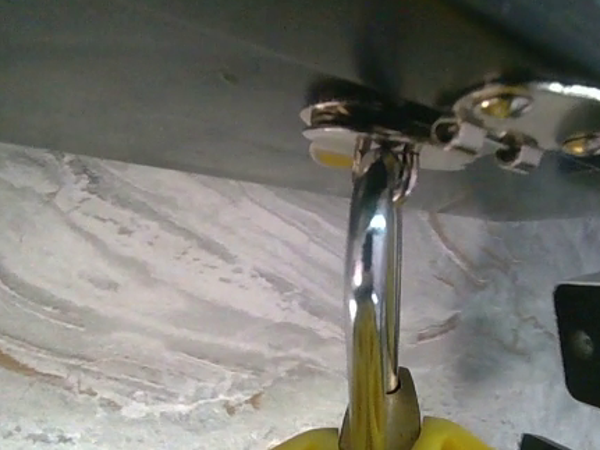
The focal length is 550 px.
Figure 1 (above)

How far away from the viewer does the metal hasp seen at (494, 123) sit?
6.0 cm.
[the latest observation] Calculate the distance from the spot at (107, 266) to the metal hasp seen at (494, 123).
9.2 cm.
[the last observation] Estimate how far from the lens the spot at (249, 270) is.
14.5 cm.
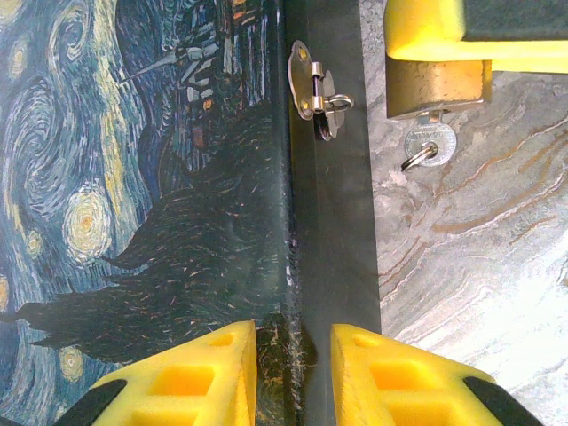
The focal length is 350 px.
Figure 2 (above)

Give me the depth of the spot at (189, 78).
10.6 cm.
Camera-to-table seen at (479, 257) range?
14.2 cm.
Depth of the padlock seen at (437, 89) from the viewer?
9.1 cm.
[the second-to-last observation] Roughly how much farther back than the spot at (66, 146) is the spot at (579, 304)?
5.5 cm.
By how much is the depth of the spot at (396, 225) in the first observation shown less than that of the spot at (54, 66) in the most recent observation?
7.9 cm.
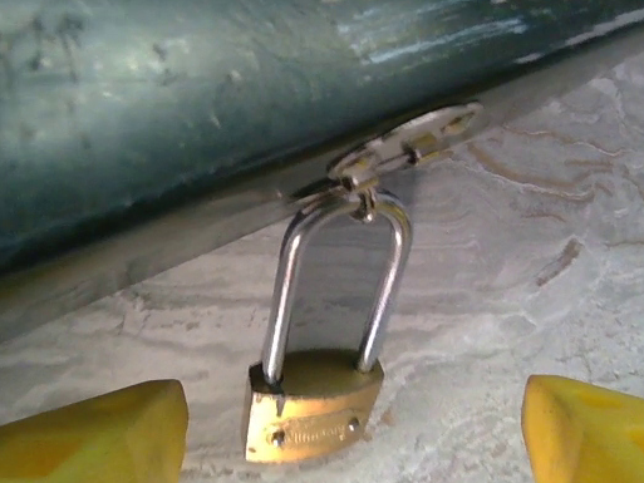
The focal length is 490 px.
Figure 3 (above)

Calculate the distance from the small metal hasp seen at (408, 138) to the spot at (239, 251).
8.0 cm.
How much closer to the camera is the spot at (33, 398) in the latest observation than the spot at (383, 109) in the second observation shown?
5.2 cm.
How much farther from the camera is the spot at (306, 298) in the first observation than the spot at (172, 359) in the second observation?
8.5 cm.
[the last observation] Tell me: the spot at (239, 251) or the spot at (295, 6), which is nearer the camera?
The spot at (295, 6).
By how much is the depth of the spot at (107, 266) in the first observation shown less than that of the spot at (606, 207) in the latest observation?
4.6 cm.
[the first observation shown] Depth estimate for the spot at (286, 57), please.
5.6 cm.
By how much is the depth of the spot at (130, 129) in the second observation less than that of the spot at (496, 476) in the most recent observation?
2.4 cm.
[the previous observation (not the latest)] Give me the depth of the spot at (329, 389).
9.5 cm.
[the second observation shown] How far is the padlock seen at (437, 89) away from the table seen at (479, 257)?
8.2 cm.
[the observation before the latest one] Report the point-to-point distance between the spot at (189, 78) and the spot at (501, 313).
14.4 cm.
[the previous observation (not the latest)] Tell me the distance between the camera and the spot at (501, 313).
13.7 cm.
